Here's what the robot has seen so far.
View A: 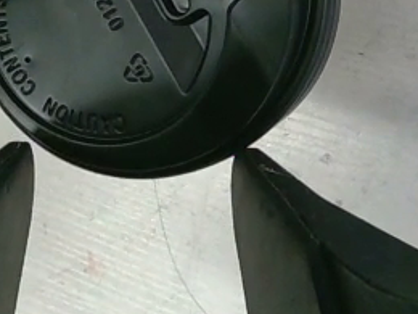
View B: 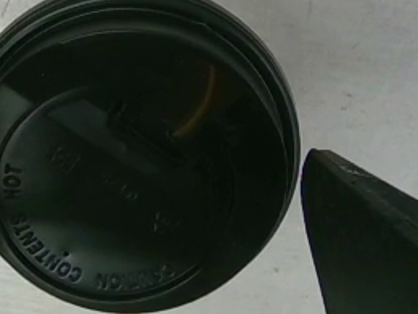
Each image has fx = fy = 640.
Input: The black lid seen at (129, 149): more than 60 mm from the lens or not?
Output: Yes.
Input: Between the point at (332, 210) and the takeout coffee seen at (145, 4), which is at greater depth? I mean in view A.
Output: takeout coffee seen at (145, 4)
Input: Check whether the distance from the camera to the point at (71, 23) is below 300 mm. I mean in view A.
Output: Yes.
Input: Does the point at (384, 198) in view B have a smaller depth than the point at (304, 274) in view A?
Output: No.
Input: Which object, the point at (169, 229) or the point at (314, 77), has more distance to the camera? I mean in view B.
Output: point at (314, 77)
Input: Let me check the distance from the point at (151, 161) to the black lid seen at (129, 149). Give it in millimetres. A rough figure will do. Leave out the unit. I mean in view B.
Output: 6
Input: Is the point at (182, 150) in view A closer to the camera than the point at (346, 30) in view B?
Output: Yes.
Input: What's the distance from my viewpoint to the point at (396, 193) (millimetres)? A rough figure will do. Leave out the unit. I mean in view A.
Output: 238
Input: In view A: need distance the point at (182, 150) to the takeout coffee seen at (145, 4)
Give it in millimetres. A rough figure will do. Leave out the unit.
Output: 33
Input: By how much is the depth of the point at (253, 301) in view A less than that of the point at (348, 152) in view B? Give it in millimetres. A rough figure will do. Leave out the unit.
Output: 144
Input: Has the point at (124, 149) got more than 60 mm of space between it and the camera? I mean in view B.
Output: Yes.
